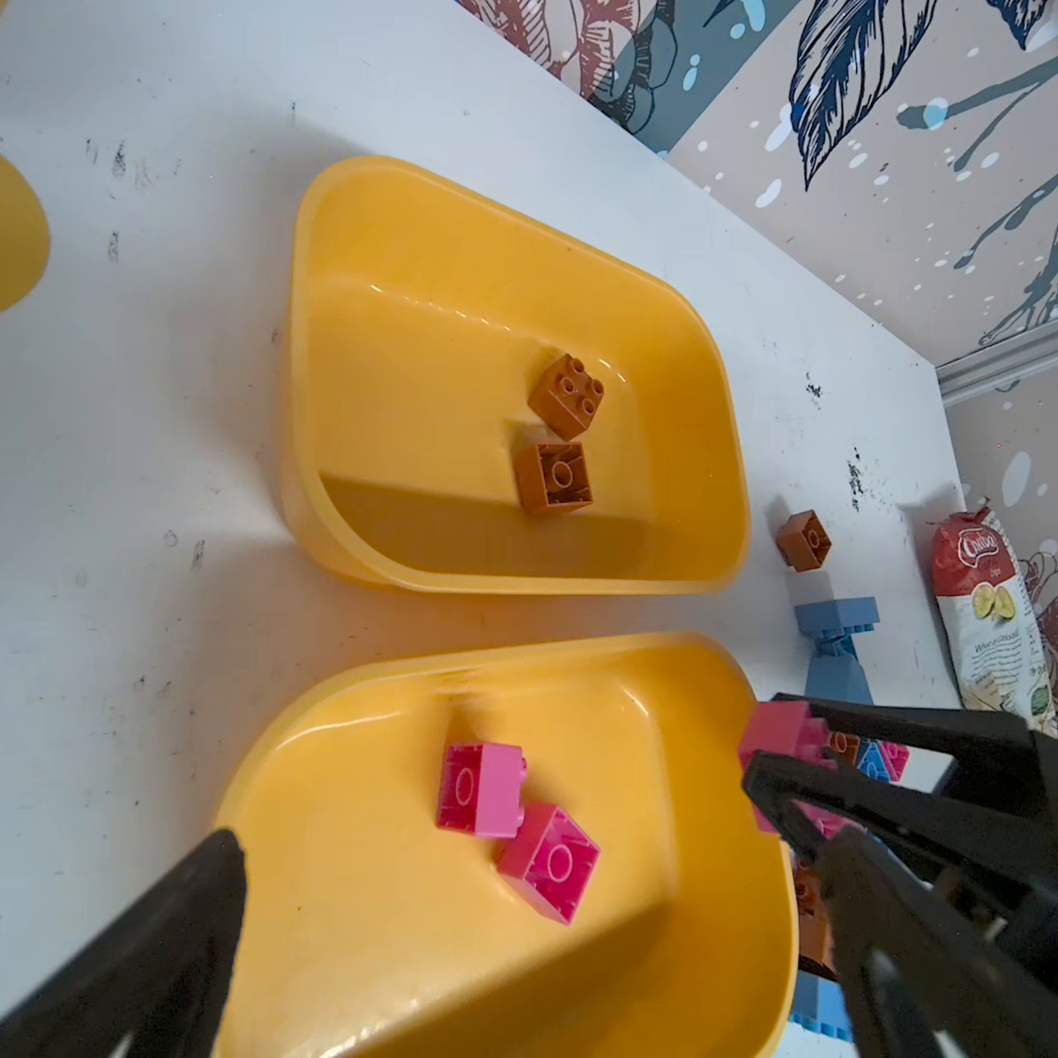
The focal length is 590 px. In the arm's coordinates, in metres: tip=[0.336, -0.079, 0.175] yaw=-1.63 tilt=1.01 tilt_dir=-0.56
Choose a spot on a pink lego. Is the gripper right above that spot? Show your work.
Pink lego: at (485, 769)
Spot straight below the gripper: (268, 803)
Offset right in the image ≈ 0.072 m
Offset up in the image ≈ 0.010 m
Image right, in the arm's axes = (cos(yaw), sin(yaw)) = (cos(-1.63), sin(-1.63)) = (-0.059, -0.998)
Image up, in the arm's axes = (-sin(yaw), cos(yaw)) = (0.998, -0.059)
Move = offset right * image right + offset up * image up = 0.072 * (-0.059, -0.998) + 0.010 * (0.998, -0.059) = (0.006, -0.072) m
New position = tip + move = (0.336, -0.079) + (0.006, -0.072) = (0.342, -0.151) m
Length of the move = sqrt(0.006^2 + (-0.072)^2) = 0.072 m
Lined up (within 0.02 m)? 0.072 >= 0.02, so no
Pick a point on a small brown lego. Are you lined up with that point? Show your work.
Small brown lego: at (567, 394)
Spot straight below the gripper: (268, 803)
Offset right in the image ≈ 0.120 m
Offset up in the image ≈ 0.185 m
Image right, in the arm's axes = (cos(yaw), sin(yaw)) = (cos(-1.63), sin(-1.63)) = (-0.059, -0.998)
Image up, in the arm's axes = (-sin(yaw), cos(yaw)) = (0.998, -0.059)
Move = offset right * image right + offset up * image up = 0.120 * (-0.059, -0.998) + 0.185 * (0.998, -0.059) = (0.178, -0.131) m
New position = tip + move = (0.336, -0.079) + (0.178, -0.131) = (0.514, -0.210) m
Length of the move = sqrt(0.178^2 + (-0.131)^2) = 0.221 m
Lined up (within 0.02 m)? 0.221 >= 0.02, so no
